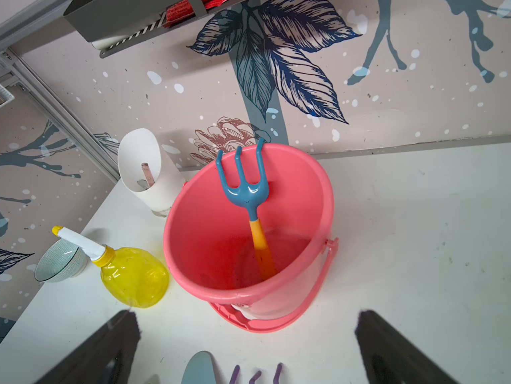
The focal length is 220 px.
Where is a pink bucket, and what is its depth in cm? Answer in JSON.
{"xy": [307, 189], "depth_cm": 31.2}
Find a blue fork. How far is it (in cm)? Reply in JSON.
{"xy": [247, 193], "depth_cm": 33.4}
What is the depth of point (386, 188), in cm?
42.6
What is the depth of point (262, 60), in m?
0.47
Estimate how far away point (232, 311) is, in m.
0.28
